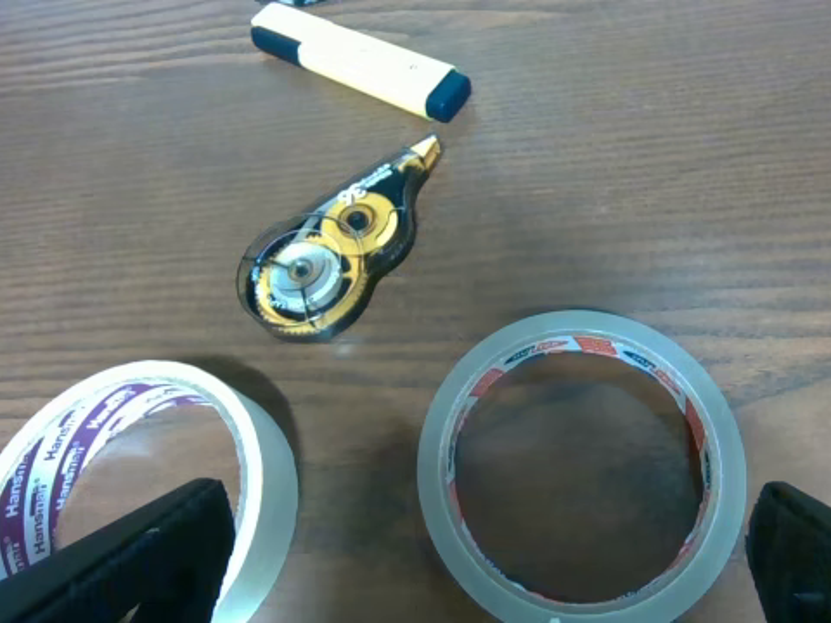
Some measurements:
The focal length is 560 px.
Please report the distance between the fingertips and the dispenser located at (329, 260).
About 13.4 centimeters straight-line.
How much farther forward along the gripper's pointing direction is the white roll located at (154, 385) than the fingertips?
8.1 centimeters ahead.
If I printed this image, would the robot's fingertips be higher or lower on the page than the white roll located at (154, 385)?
In the image, the robot's fingertips appear lower than the white roll located at (154, 385).
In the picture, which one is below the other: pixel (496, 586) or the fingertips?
In the picture, pixel (496, 586) is below the fingertips.
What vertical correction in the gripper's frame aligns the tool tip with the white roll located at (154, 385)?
It's 2.9 centimeters down.
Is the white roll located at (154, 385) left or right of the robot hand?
Confirmed: left.
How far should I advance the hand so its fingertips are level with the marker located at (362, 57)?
20.4 centimeters more.
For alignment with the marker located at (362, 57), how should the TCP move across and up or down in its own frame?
You'd move 5.4 centimeters left and 6.4 centimeters up.
